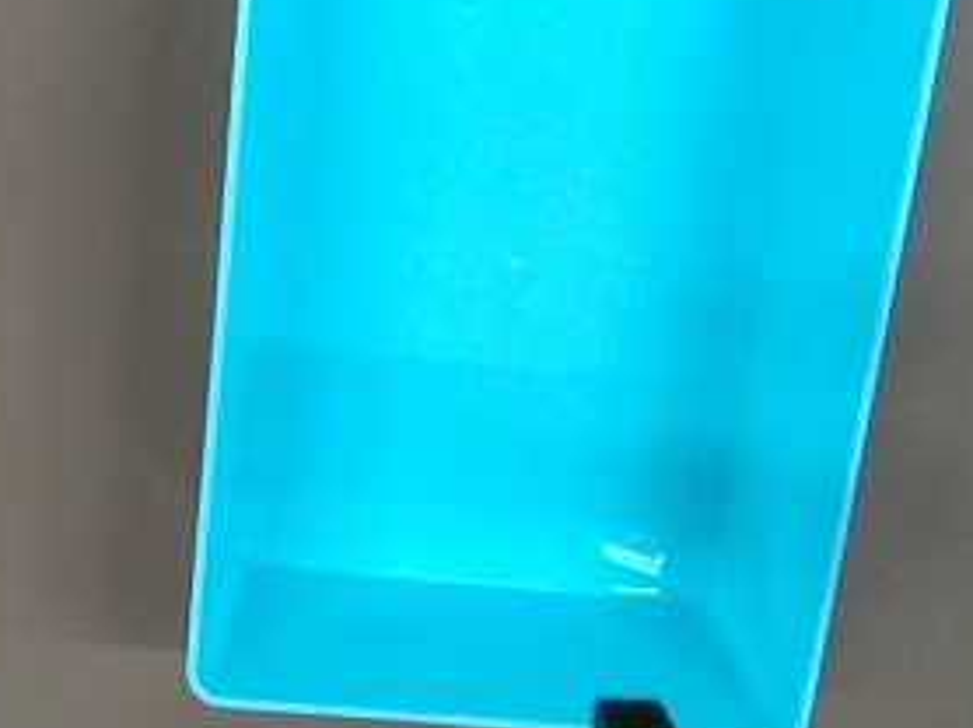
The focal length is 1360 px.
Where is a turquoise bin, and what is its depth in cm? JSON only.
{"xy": [572, 162], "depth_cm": 54.5}
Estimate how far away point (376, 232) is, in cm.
54.9
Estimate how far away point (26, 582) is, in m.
0.584
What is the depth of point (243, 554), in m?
0.584
